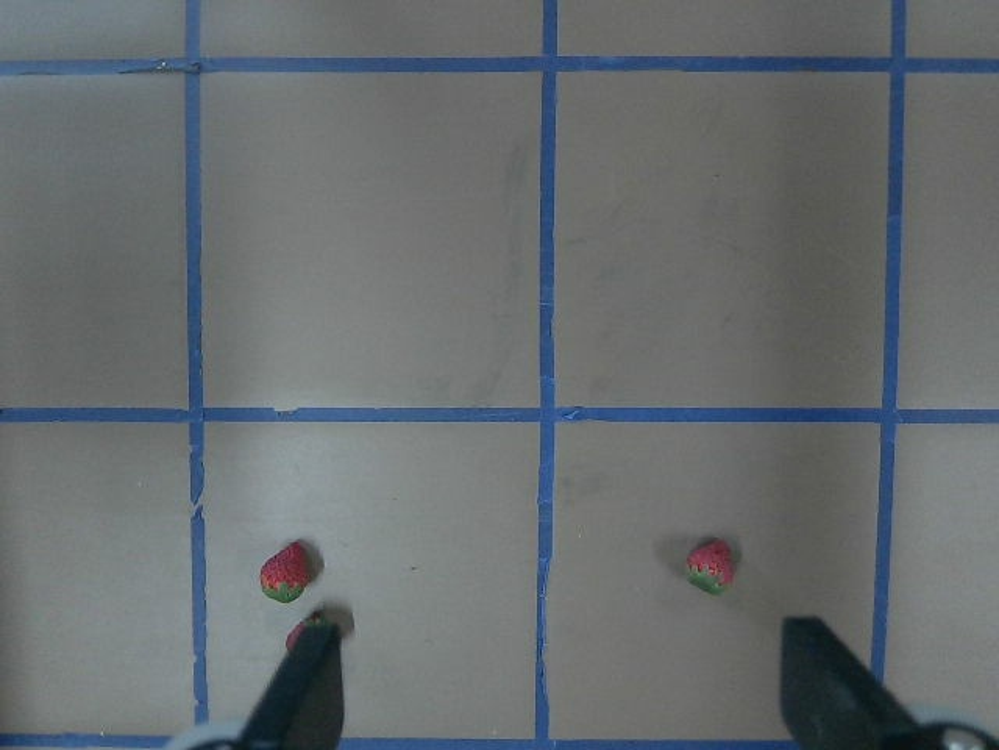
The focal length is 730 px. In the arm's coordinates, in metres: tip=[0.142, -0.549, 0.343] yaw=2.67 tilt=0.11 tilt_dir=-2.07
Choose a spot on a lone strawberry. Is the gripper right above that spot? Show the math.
Lone strawberry: pixel (711, 566)
Where the gripper would land: (524, 462)
Error right in the picture ~ 0.120 m
Error up in the picture ~ -0.069 m
Picture right, in the arm's axes = (cos(yaw), sin(yaw)) = (cos(2.67), sin(2.67)) = (-0.891, 0.454)
Picture up, in the arm's axes = (-sin(yaw), cos(yaw)) = (-0.454, -0.891)
Move = error right * picture right + error up * picture up = 0.120 * (-0.891, 0.454) + (-0.069) * (-0.454, -0.891) = (-0.076, 0.116) m
Goal = tip + move = (0.142, -0.549) + (-0.076, 0.116) = (0.066, -0.433) m
Distance to move = sqrt((-0.076)**2 + 0.116**2) = 0.139 m
Lined up (within 0.02 m)? 0.139 >= 0.02, so no
